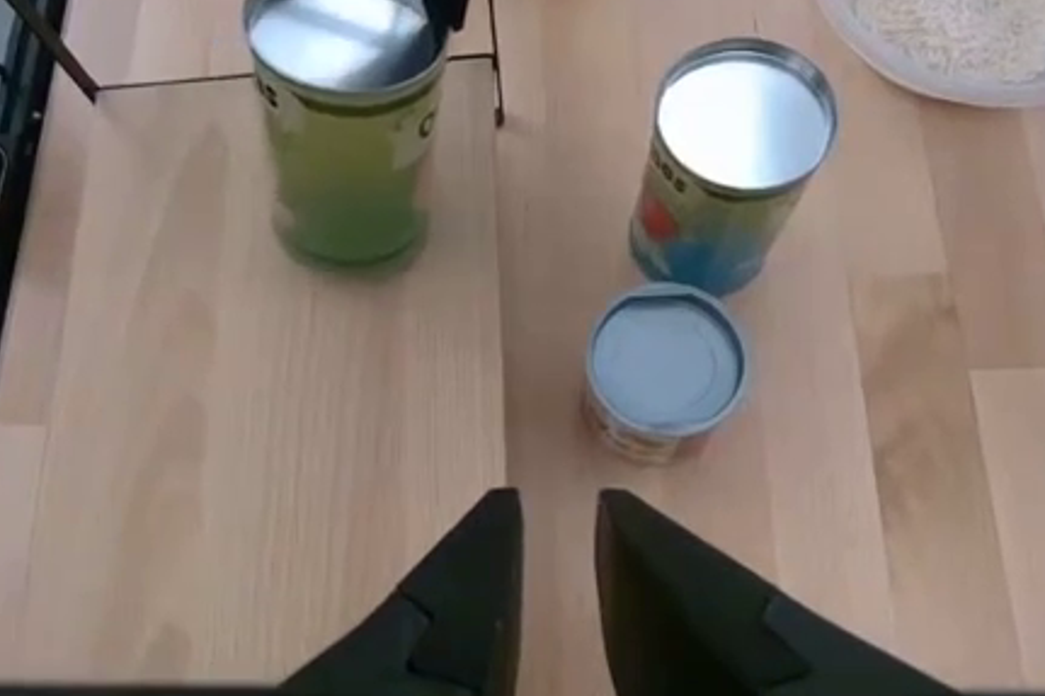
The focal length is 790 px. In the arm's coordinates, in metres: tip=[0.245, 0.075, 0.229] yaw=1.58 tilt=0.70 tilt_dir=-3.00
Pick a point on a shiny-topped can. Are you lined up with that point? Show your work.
Shiny-topped can: pixel (745, 122)
Going straight down, the gripper lands at: (574, 619)
Error right in the picture: about 0.071 m
Error up in the picture: about 0.174 m
Picture right, in the arm's axes = (cos(yaw), sin(yaw)) = (cos(1.58), sin(1.58)) = (-0.009, 1.000)
Picture up, in the arm's axes = (-sin(yaw), cos(yaw)) = (-1.000, -0.009)
Move = error right * picture right + error up * picture up = 0.071 * (-0.009, 1.000) + 0.174 * (-1.000, -0.009) = (-0.175, 0.069) m
New position = tip + move = (0.245, 0.075) + (-0.175, 0.069) = (0.070, 0.144) m
Distance to move = sqrt((-0.175)^2 + 0.069^2) = 0.188 m
Lined up (within 0.02 m)? 0.188 >= 0.02, so no
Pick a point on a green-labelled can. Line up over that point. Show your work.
Green-labelled can: pixel (347, 49)
Going straight down, the gripper lands at: (574, 619)
Error right in the picture: about -0.067 m
Error up in the picture: about 0.173 m
Picture right, in the arm's axes = (cos(yaw), sin(yaw)) = (cos(1.58), sin(1.58)) = (-0.009, 1.000)
Picture up, in the arm's axes = (-sin(yaw), cos(yaw)) = (-1.000, -0.009)
Move = error right * picture right + error up * picture up = -0.067 * (-0.009, 1.000) + 0.173 * (-1.000, -0.009) = (-0.172, -0.069) m
New position = tip + move = (0.245, 0.075) + (-0.172, -0.069) = (0.073, 0.006) m
Distance to move = sqrt((-0.172)^2 + (-0.069)^2) = 0.185 m
Lined up already (within 0.02 m)? 0.185 >= 0.02, so no
